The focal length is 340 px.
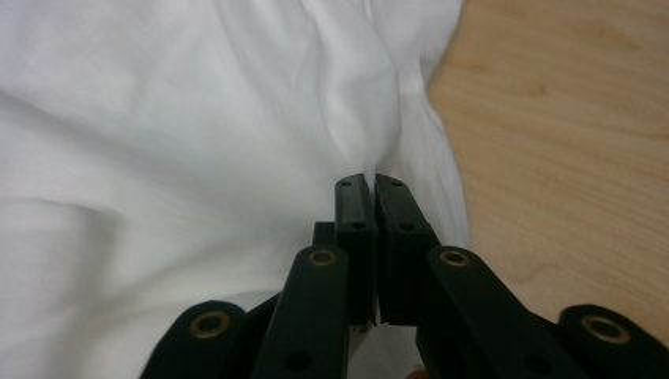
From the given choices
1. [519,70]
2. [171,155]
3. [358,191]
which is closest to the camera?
[358,191]

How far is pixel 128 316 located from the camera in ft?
0.314

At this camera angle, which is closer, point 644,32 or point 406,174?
point 406,174

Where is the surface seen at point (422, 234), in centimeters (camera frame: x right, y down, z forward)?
(1.9, 1.0, 7.6)

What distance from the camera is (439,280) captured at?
6.5cm

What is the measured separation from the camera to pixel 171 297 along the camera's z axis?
3.88 inches

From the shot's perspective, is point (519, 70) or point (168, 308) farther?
point (519, 70)

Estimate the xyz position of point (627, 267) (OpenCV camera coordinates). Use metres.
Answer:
(0.120, 0.032, 0.139)

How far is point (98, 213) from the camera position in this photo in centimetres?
11.0

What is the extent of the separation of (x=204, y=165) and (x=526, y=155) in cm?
14.3

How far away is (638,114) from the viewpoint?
0.583 feet

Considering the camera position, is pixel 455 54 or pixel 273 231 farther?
pixel 455 54

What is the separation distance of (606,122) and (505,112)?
0.053 meters

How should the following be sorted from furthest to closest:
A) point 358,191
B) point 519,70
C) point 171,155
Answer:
point 519,70 > point 171,155 > point 358,191

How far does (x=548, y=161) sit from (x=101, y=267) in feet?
0.600

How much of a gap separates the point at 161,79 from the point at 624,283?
8.49 inches

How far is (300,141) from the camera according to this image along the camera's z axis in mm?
135

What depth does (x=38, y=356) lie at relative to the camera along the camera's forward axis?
89 millimetres

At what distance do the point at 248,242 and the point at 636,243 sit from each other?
159mm

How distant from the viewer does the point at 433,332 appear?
2.77 inches

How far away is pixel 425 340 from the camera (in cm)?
7.4

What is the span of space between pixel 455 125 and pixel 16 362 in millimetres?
178

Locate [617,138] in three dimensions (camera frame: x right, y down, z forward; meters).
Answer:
(0.141, -0.025, 0.169)
